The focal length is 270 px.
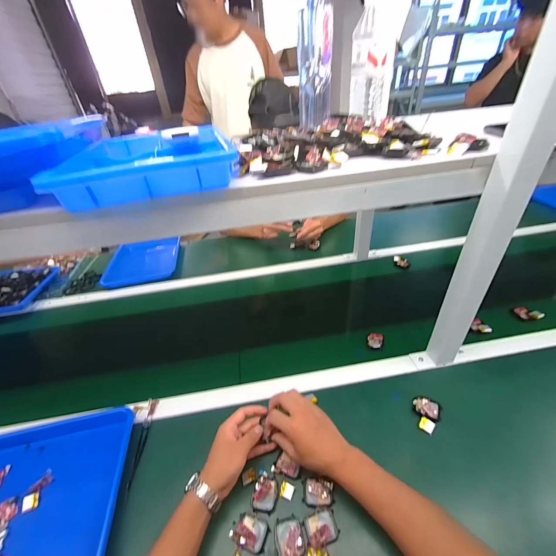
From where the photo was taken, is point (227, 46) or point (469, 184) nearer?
point (469, 184)

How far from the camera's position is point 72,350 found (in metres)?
1.125

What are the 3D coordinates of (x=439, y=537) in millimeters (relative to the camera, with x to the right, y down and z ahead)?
(187, 301, 317)

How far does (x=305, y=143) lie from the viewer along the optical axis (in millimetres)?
406

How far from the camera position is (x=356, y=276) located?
99.7 cm

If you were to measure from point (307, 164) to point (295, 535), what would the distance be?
50.6 cm

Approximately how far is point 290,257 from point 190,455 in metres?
0.694

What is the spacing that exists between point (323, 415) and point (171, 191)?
399 mm

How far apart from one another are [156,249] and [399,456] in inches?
41.34

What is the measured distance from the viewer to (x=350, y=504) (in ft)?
1.347

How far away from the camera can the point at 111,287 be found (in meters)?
0.906

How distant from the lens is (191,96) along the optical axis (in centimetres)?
131.0

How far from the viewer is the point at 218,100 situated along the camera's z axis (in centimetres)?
127.6

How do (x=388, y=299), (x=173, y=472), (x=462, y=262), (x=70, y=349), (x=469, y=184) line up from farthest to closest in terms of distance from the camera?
(x=70, y=349) → (x=388, y=299) → (x=173, y=472) → (x=462, y=262) → (x=469, y=184)

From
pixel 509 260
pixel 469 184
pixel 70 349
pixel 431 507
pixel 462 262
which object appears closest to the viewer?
pixel 431 507

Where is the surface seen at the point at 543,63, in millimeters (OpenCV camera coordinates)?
(291, -235, 300)

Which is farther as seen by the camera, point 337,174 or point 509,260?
point 509,260

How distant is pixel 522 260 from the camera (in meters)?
1.292

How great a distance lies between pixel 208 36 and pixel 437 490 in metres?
1.552

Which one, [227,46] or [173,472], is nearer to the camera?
[173,472]

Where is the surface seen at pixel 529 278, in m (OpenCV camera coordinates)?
(1.152, 0.003, 1.253)

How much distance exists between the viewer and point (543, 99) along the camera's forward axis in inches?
12.00

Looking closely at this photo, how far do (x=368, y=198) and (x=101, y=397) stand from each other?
1.240 metres
